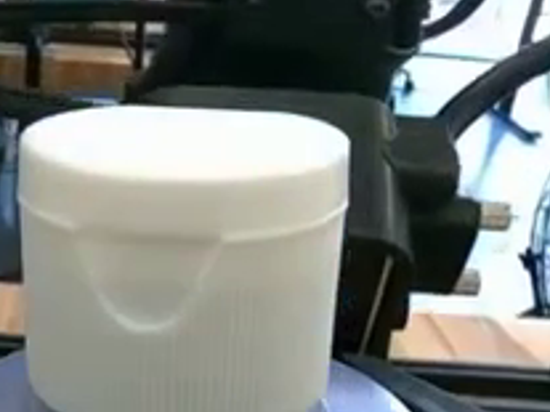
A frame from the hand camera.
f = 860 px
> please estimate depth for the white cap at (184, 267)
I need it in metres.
Around 0.062 metres.
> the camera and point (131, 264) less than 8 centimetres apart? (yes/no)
yes
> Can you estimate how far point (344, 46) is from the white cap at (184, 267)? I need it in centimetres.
Approximately 14.2 centimetres.
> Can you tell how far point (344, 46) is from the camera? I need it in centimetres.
About 19.8 centimetres from the camera.
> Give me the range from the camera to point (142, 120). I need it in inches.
2.9 inches from the camera.
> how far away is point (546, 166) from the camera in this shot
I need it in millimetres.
Around 3904 millimetres.
